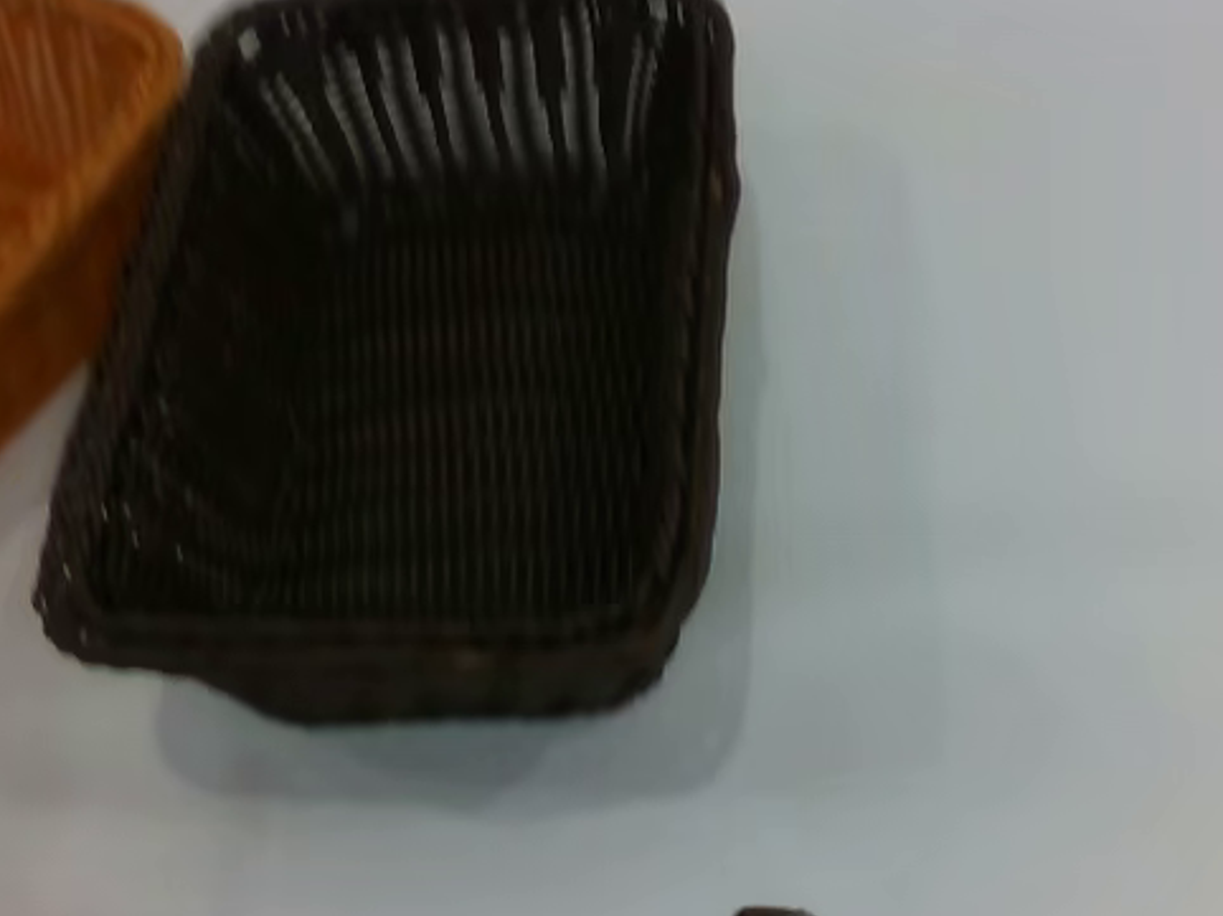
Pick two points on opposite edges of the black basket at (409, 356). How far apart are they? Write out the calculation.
Actual span ≈ 20.7 cm
Opposite edges: (111, 322), (721, 364)
Span in pixels = √((721 - 111)² + (364 - 322)²) = 611 px
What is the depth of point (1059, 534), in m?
0.537
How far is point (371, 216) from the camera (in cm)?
65.7
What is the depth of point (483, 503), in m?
0.572
